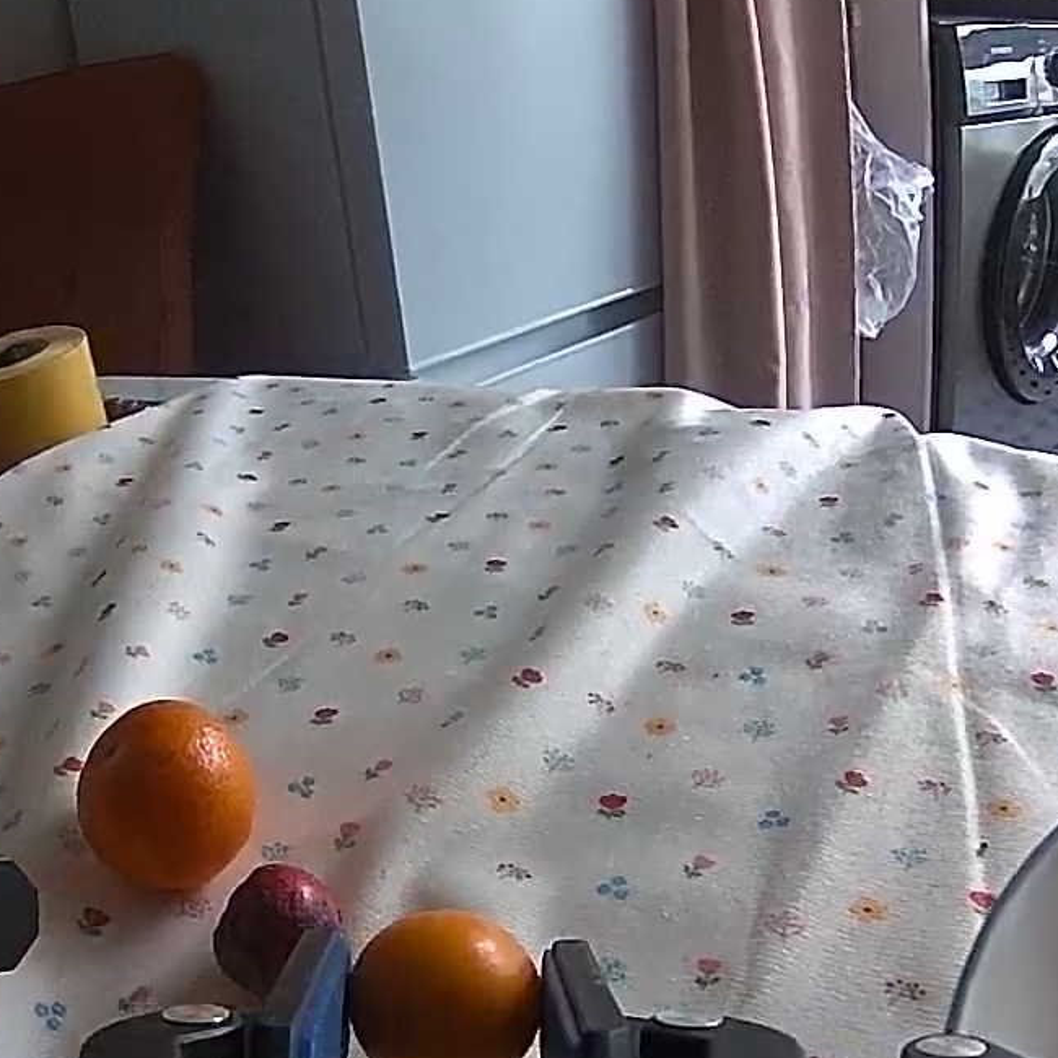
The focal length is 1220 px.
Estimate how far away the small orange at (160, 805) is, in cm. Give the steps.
Physical span ≈ 4.1 cm
Endpoints: (109, 867), (225, 727)
Apparent span = √((225 − 109)² + (867 − 727)²) = 182 px
Depth = focal length × physical span / apparent span = 1220 × 4.1 / 182 = 27.5 cm
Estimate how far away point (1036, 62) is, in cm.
141.9
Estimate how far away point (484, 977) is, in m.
0.128
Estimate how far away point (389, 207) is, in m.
0.935
